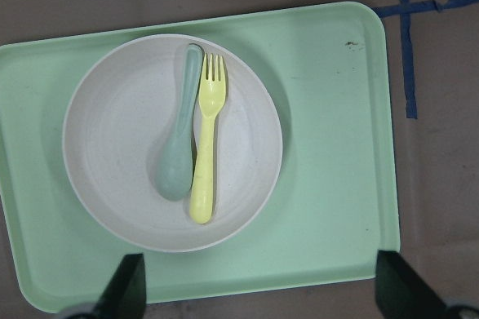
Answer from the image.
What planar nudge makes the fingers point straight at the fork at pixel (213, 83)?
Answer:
left: 2.9 cm / up: 7.7 cm
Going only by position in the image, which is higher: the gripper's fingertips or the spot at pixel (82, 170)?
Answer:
the spot at pixel (82, 170)
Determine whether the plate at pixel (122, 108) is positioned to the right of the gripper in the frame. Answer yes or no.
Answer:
no
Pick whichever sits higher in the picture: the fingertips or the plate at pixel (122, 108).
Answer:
the plate at pixel (122, 108)
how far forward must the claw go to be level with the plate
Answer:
about 20.0 cm
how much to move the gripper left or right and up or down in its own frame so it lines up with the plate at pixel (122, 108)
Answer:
left: 11.4 cm / up: 5.3 cm
